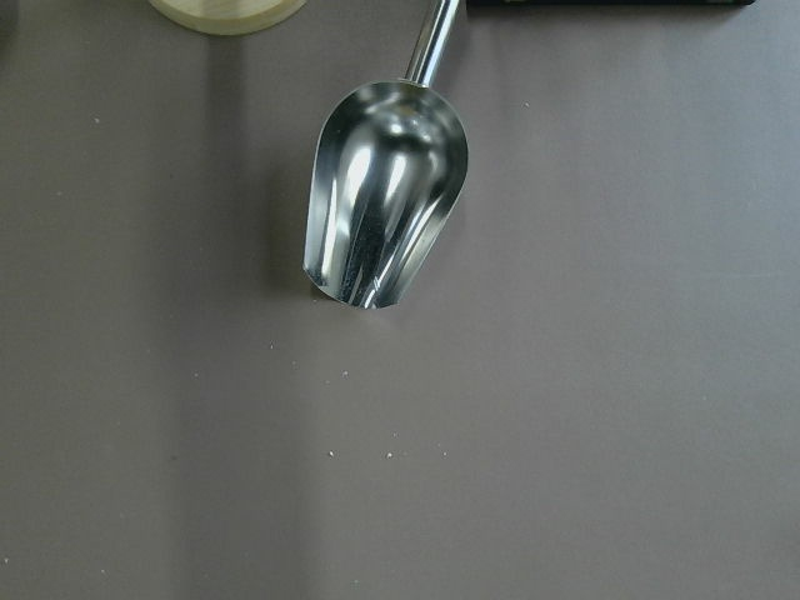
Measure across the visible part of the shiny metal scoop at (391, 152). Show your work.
Actual size ≈ 9.5 cm
Opposite edges: (317, 142), (466, 162)
Apparent size = √((466 − 317)² + (162 − 142)²) = 150 px
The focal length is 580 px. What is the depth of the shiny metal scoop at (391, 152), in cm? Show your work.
Distance from the camera = focal length × actual size / apparent size = 580 × 9.5 / 150 = 36.7 cm
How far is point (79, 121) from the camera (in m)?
0.40
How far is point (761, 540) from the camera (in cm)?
39.6
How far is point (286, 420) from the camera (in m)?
0.40
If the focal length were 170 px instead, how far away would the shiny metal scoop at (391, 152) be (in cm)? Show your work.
Distance from the camera = focal length × actual size / apparent size = 170 × 9.5 / 150 = 10.8 cm
